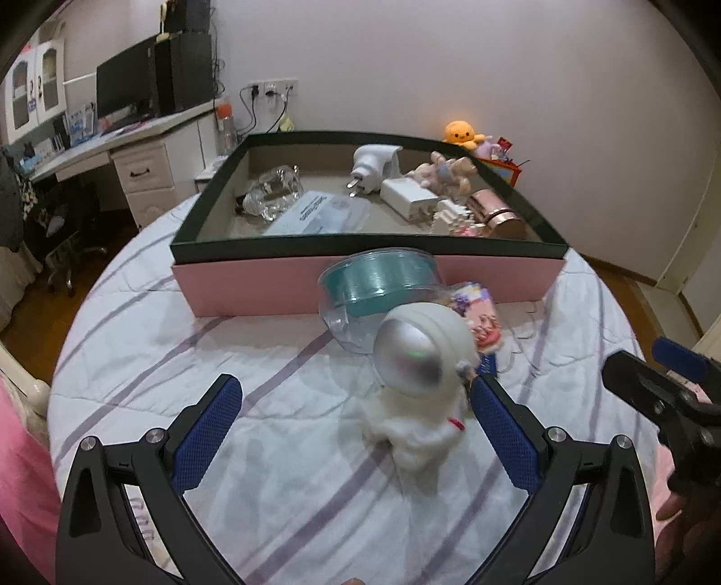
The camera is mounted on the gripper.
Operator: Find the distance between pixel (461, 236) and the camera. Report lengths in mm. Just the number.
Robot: 152
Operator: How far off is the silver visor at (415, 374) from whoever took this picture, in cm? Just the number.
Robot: 9.8
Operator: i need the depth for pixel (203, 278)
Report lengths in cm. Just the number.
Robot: 14.7
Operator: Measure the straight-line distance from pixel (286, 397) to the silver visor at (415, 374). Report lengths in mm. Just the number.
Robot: 75
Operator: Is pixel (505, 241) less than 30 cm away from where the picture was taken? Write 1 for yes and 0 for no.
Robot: 1
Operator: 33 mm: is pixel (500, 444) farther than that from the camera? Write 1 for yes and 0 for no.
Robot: 1
